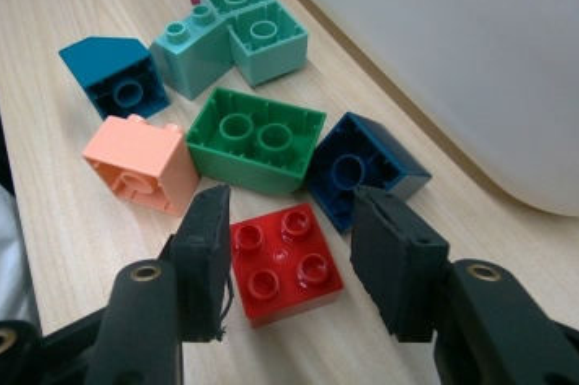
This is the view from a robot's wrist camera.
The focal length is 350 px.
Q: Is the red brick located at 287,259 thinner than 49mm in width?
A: Yes
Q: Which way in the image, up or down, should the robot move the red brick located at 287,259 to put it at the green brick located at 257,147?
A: up
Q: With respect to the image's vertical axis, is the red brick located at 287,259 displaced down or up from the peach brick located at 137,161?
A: down
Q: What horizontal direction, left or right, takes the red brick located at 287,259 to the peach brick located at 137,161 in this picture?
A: left
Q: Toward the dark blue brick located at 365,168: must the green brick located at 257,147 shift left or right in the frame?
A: right
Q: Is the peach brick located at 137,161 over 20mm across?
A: Yes
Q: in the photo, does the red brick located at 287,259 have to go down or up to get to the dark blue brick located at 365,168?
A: up
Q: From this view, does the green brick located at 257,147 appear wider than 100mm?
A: No
